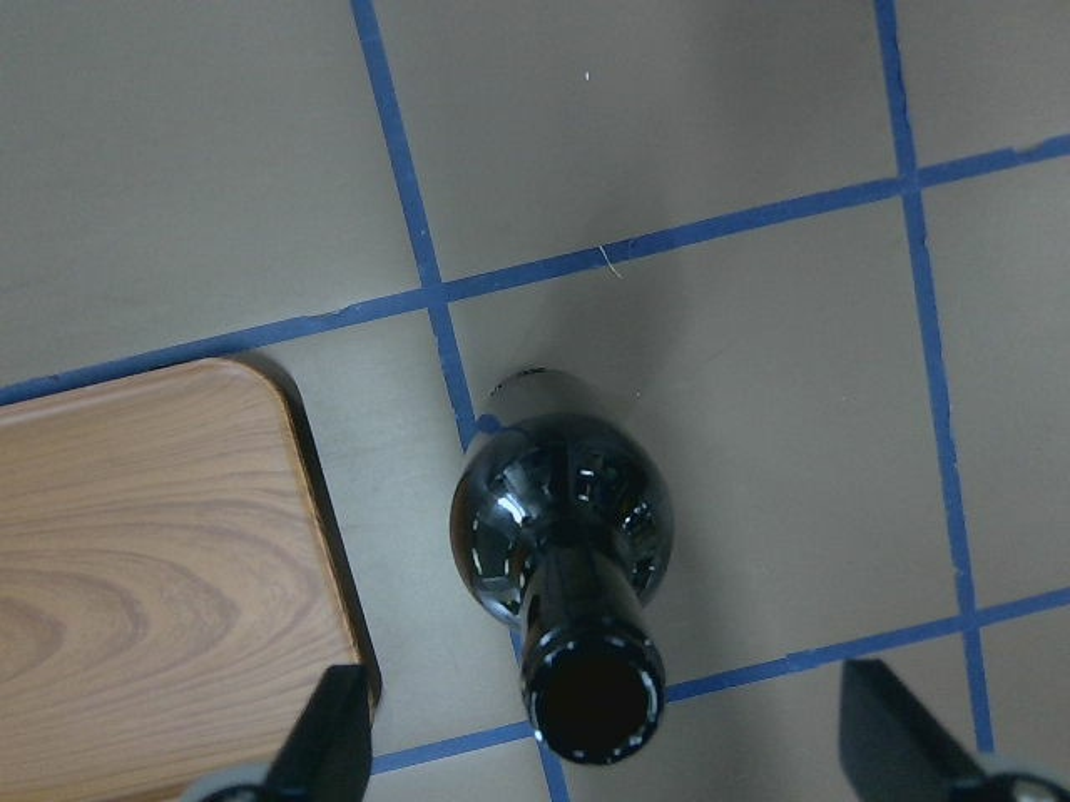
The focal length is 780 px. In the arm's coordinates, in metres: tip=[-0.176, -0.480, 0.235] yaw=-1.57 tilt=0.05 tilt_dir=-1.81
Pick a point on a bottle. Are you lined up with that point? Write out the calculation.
Bottle: at (559, 517)
Where the gripper would land: (599, 681)
Gap right in the image ≈ -0.004 m
Gap up in the image ≈ 0.018 m
Image right, in the arm's axes = (cos(yaw), sin(yaw)) = (cos(-1.57), sin(-1.57)) = (0.001, -1.000)
Image up, in the arm's axes = (-sin(yaw), cos(yaw)) = (1.000, 0.001)
Move = gap right · image right + gap up · image up = -0.004 · (0.001, -1.000) + 0.018 · (1.000, 0.001) = (0.018, 0.004) m
New position = tip + move = (-0.176, -0.480) + (0.018, 0.004) = (-0.158, -0.476) m
Length of the move = √(0.018² + 0.004²) = 0.018 m
Lined up (within 0.02 m)? 0.018 < 0.02, so yes
